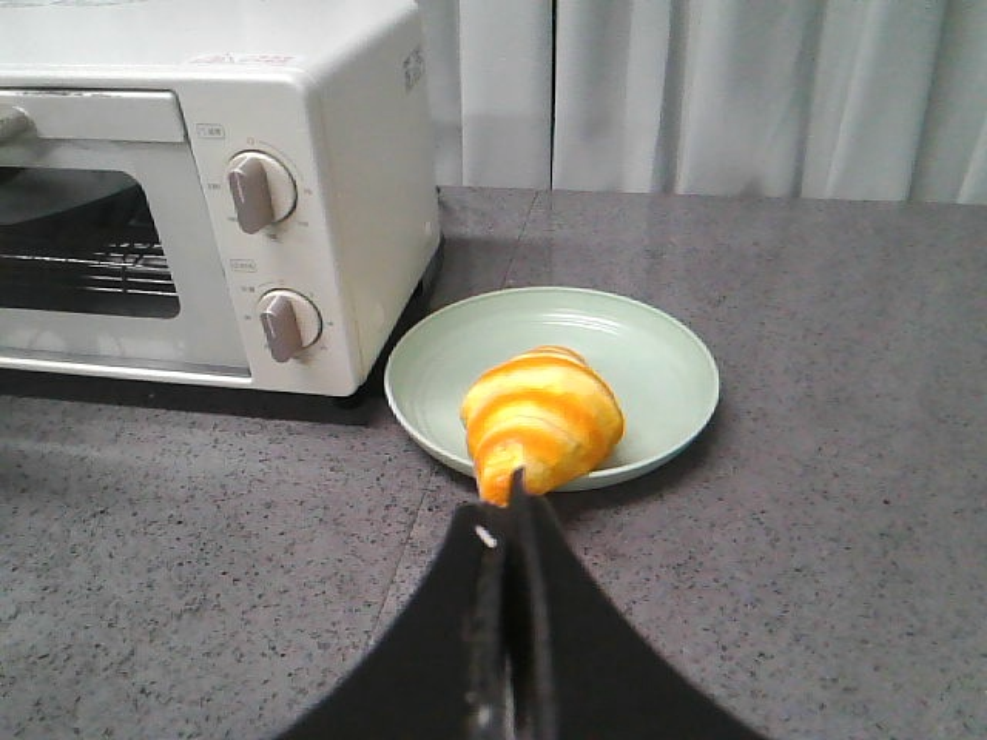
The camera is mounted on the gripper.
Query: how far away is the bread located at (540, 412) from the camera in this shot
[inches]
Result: 14.0 inches
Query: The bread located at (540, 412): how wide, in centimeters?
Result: 7.6 centimeters
